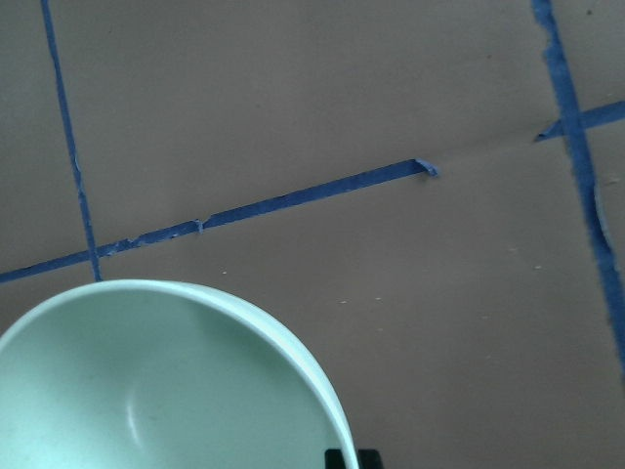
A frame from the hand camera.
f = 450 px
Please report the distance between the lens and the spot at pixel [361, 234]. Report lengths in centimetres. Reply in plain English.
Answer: The z-distance from the camera to the spot at pixel [361, 234] is 31.0 cm.
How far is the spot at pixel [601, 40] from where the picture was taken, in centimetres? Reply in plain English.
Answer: The spot at pixel [601, 40] appears at a camera distance of 24.8 cm.
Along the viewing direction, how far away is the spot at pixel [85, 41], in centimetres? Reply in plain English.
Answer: The spot at pixel [85, 41] sits 40.8 cm from the camera.
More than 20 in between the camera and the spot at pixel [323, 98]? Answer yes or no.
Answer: No
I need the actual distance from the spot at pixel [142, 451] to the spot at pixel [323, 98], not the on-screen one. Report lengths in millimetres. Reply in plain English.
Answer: Going straight from the spot at pixel [142, 451] to the spot at pixel [323, 98] covers 239 mm.
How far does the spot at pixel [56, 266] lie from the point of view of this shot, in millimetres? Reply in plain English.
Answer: Along the camera's viewing axis, the spot at pixel [56, 266] is 439 mm out.
